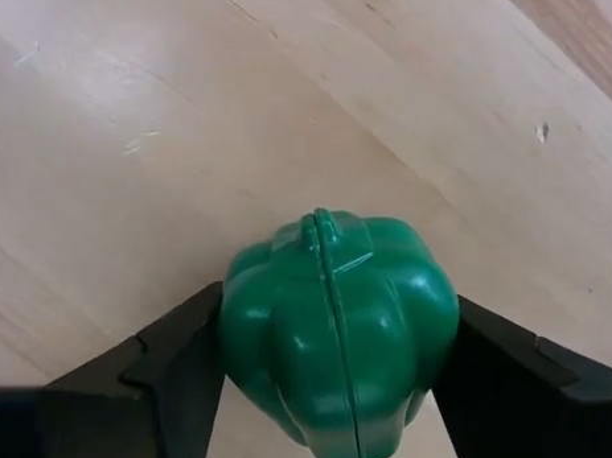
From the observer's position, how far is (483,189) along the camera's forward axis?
11.2cm

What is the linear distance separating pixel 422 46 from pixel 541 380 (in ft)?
0.261

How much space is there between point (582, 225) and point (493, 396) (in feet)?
0.209

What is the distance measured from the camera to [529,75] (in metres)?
0.106

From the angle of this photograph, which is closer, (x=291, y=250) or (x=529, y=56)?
(x=291, y=250)

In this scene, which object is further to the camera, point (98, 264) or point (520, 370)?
point (98, 264)

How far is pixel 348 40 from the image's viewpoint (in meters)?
0.106

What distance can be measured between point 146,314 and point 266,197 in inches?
1.92

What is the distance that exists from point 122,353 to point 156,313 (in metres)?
0.056

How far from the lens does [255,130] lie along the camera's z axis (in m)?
0.110

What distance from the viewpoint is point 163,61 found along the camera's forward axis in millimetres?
107

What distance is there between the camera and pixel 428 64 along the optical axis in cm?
10.6

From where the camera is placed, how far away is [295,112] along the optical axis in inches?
4.30

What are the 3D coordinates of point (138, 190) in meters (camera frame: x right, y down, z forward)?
(-0.045, -0.010, 0.114)

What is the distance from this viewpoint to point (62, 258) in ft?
0.386

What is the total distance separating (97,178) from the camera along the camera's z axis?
113 millimetres

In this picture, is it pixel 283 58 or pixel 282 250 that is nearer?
pixel 282 250

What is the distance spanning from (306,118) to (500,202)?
2.16 inches

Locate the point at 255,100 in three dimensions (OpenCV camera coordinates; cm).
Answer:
(-1.3, -3.3, 10.9)

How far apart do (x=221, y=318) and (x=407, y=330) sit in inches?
1.40

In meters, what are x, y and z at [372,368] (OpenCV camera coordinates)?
(0.011, 0.024, 0.075)
